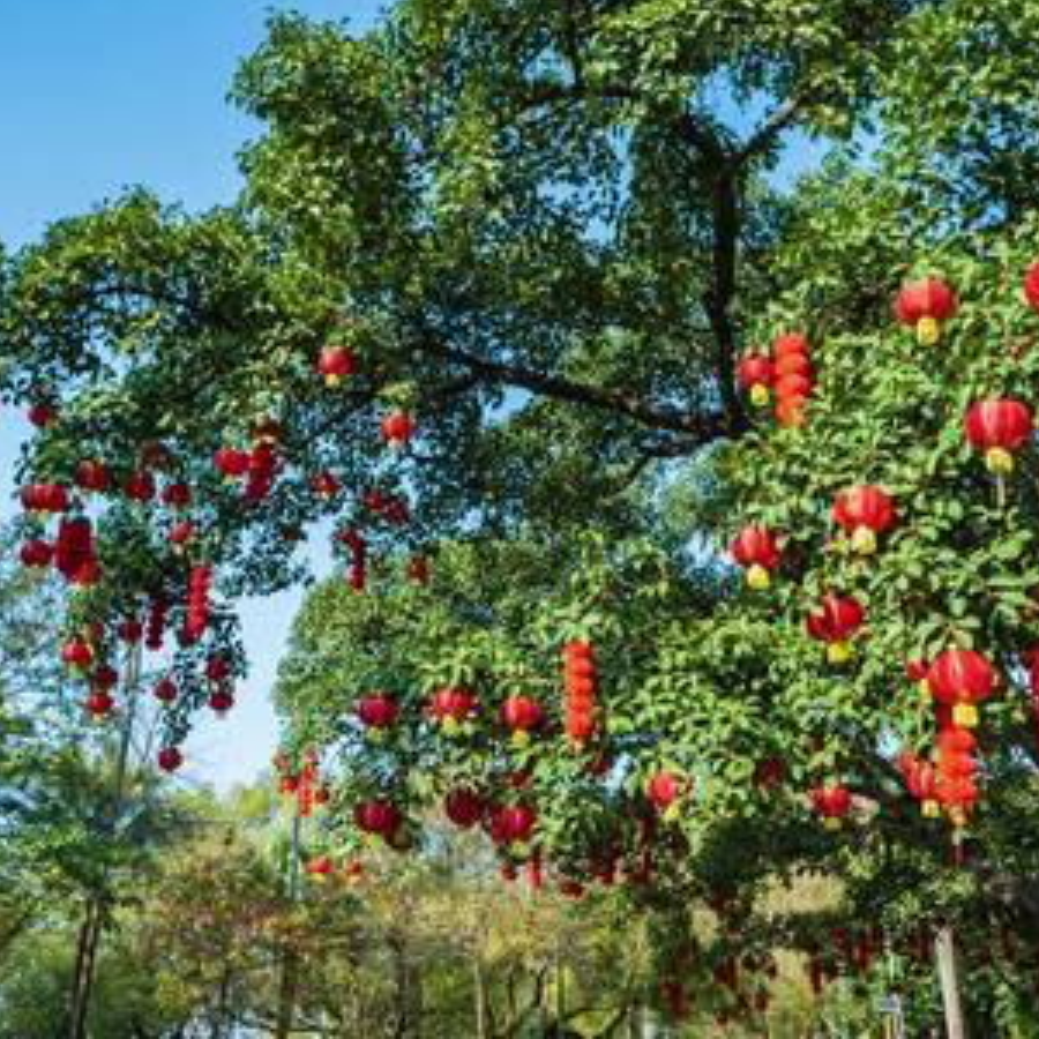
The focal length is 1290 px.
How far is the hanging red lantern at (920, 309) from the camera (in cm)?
582.8
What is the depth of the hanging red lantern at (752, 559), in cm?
643.8
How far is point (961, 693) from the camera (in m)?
5.547
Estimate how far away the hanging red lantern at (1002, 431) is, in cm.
525.8
